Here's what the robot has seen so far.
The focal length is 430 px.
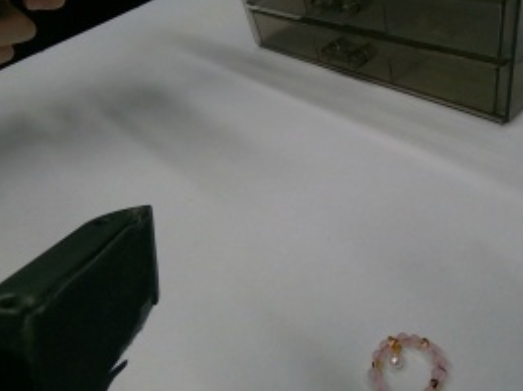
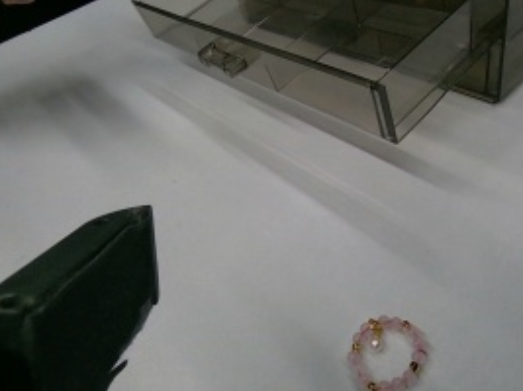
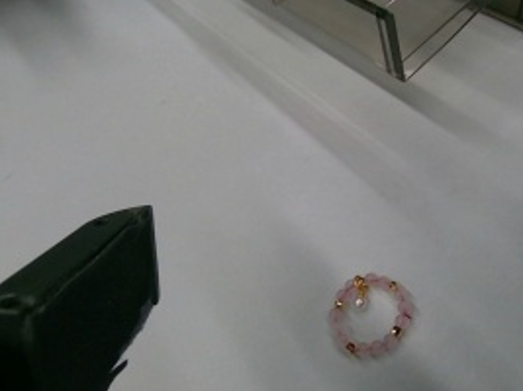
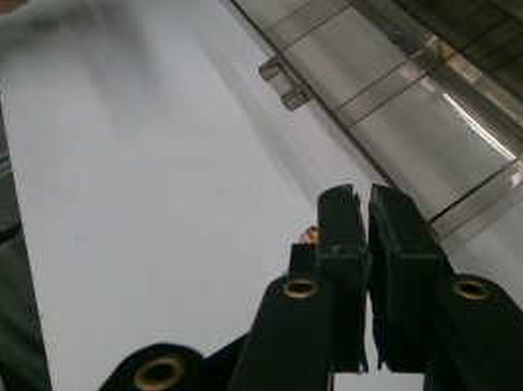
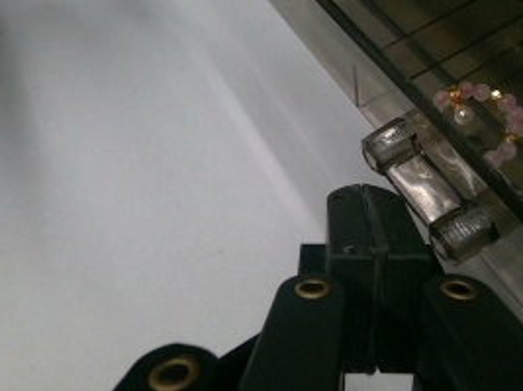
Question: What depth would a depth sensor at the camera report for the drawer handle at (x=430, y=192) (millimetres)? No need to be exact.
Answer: 83 mm

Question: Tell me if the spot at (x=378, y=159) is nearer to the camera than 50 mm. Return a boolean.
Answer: false

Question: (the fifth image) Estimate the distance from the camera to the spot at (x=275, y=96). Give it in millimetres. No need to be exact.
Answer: 179 mm

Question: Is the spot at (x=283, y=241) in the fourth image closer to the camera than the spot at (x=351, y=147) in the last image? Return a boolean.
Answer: false

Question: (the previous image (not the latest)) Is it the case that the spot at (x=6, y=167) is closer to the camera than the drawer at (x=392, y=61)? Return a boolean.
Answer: false

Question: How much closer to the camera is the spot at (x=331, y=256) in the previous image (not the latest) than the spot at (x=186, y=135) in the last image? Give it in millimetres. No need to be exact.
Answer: 109 mm

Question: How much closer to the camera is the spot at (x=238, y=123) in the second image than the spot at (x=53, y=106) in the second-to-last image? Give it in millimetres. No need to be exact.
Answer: 67 mm

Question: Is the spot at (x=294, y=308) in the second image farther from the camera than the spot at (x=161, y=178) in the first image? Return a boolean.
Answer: false

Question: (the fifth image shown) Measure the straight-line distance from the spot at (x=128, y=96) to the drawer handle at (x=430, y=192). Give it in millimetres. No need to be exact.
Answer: 158 mm

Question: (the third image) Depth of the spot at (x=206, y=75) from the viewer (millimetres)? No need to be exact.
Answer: 232 mm

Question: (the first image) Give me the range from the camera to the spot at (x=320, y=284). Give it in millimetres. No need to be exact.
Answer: 183 mm

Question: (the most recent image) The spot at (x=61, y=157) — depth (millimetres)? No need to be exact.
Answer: 196 mm

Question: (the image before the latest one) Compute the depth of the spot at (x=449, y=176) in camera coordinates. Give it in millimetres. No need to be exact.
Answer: 211 mm

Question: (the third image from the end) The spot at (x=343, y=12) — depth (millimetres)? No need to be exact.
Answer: 144 mm

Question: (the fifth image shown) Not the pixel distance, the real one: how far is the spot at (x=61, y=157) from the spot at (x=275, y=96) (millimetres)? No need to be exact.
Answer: 97 mm

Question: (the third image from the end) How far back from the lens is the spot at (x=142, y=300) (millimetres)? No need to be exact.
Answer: 82 mm

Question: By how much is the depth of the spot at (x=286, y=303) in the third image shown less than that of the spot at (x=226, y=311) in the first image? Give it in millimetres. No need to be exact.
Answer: 40 mm

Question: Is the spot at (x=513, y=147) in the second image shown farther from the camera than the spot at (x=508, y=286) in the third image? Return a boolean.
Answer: true

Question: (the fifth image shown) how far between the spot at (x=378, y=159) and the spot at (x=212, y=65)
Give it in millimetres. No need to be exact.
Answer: 128 mm

